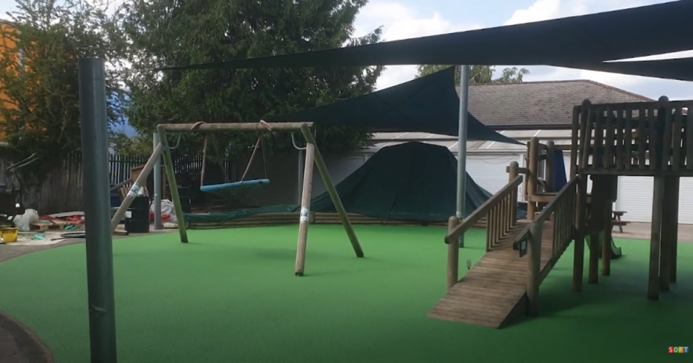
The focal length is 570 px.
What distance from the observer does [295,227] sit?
11.6m

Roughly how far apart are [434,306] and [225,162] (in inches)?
483

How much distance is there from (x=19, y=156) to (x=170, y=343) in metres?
11.2

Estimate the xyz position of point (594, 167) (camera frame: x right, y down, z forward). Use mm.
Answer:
(2541, -142, 5824)

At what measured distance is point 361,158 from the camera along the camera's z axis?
1588 centimetres

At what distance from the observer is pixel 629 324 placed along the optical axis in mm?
4574

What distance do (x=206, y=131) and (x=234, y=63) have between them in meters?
3.81

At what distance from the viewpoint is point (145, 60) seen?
15547mm

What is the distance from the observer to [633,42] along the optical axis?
11.8 feet

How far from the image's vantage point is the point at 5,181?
12578mm

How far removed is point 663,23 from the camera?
10.4 feet

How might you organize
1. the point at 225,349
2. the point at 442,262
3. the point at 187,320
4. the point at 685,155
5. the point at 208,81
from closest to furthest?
the point at 225,349
the point at 187,320
the point at 685,155
the point at 442,262
the point at 208,81

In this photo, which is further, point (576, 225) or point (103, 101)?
point (576, 225)

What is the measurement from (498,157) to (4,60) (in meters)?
12.8

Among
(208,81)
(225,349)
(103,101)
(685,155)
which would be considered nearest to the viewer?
(103,101)

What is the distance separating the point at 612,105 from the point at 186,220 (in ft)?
25.8

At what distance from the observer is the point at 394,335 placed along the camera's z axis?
4.13 meters

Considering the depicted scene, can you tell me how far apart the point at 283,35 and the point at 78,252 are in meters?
7.64

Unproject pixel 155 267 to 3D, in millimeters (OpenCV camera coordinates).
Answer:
(-2301, 1034, 6867)

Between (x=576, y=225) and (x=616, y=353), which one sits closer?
(x=616, y=353)

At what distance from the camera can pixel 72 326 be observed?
14.0 ft

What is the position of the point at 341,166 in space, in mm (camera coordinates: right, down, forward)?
(-143, -410, 16031)
